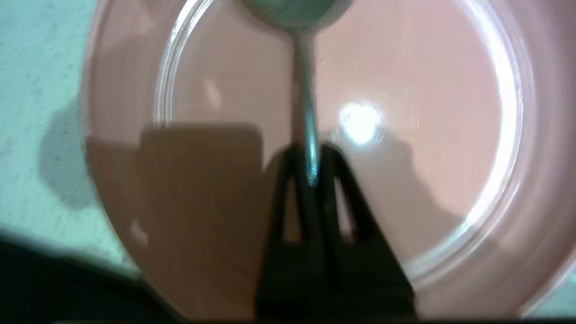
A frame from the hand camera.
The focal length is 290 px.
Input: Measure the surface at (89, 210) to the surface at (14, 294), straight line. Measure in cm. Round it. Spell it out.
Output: Four centimetres
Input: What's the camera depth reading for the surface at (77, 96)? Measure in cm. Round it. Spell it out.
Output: Twelve centimetres
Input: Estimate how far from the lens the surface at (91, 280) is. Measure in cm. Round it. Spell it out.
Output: Twelve centimetres
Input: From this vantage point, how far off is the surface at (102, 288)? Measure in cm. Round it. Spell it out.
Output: Twelve centimetres
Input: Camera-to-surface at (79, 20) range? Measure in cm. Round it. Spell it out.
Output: Twelve centimetres
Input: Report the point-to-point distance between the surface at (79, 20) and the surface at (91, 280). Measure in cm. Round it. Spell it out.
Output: Eleven centimetres
